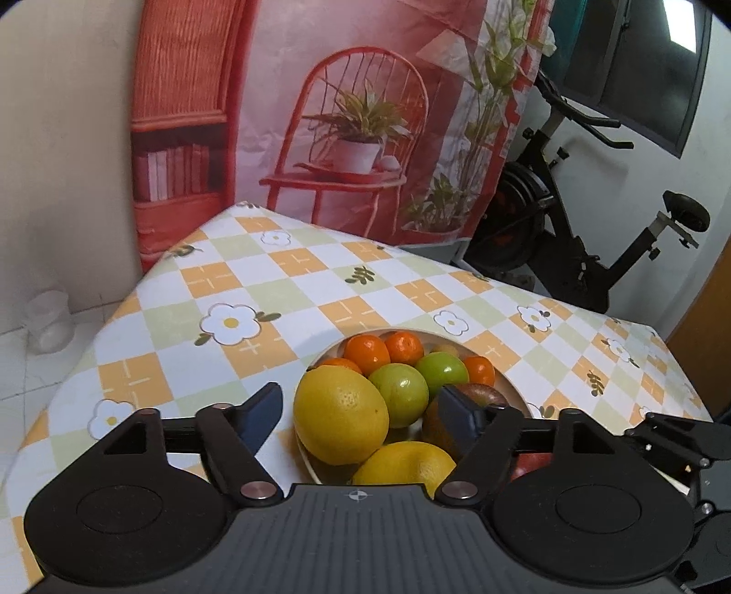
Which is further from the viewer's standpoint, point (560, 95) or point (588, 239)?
point (588, 239)

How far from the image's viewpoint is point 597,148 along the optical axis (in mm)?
1121

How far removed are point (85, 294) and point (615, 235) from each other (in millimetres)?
2009

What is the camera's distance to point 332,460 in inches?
7.10

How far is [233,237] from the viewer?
416 millimetres

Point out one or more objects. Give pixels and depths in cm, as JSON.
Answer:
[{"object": "exercise bike", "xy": [576, 256], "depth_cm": 99.8}, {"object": "green apple", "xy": [399, 392], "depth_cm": 22.0}]

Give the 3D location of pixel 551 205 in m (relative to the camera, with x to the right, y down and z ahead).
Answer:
(0.760, -0.407, 1.151)

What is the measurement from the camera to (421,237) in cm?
117.2

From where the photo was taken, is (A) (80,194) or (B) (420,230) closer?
(A) (80,194)

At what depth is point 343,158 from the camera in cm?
78.0

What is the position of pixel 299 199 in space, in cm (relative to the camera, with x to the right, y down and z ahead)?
(-14.3, -26.2, 79.0)

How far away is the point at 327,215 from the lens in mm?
871

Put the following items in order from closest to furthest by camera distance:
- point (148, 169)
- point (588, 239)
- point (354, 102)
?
point (148, 169)
point (354, 102)
point (588, 239)

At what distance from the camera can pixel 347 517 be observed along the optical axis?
5.3cm

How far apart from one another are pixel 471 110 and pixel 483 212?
47.7cm

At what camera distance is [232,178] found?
638mm

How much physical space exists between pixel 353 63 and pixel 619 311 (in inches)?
57.58

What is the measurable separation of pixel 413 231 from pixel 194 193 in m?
0.73
